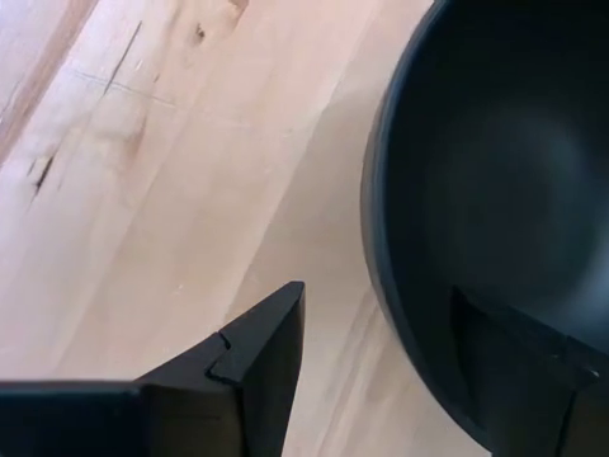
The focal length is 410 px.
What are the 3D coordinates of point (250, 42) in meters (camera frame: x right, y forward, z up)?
(-0.020, 0.160, 0.071)

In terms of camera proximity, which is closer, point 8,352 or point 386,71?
point 8,352

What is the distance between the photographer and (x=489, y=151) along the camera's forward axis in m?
0.140

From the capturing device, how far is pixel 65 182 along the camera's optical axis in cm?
15.0

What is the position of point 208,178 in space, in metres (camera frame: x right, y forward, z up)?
(-0.035, 0.157, 0.019)

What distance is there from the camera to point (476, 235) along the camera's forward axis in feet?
0.463

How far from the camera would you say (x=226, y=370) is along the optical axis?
0.064 metres

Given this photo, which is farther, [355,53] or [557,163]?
[355,53]

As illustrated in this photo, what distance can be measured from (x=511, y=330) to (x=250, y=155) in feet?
0.378

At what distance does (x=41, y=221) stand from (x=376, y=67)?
0.136m

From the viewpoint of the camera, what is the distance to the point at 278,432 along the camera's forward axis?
82 mm

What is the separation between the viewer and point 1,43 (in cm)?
14.9

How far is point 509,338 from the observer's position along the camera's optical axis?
0.229 ft

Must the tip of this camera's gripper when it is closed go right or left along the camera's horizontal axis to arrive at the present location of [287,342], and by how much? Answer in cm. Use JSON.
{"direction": "left", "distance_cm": 2.5}

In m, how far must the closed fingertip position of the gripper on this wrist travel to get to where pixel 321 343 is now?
0.062

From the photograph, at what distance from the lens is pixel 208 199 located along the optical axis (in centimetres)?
15.7

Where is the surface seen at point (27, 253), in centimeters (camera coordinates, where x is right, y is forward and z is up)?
(-9.3, 14.8, -0.8)

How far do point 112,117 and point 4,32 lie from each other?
1.65 inches

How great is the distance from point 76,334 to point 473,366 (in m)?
0.132

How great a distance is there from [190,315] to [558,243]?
5.46 inches

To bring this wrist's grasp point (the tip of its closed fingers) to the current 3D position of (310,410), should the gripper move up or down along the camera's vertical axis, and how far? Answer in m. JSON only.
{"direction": "down", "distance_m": 0.051}

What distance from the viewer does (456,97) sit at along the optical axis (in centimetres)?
13.1

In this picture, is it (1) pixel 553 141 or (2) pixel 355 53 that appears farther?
(2) pixel 355 53

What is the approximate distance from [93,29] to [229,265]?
9.6 centimetres

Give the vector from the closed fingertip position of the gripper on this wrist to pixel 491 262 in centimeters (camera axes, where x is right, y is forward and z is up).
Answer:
(4.6, 3.4, 0.8)
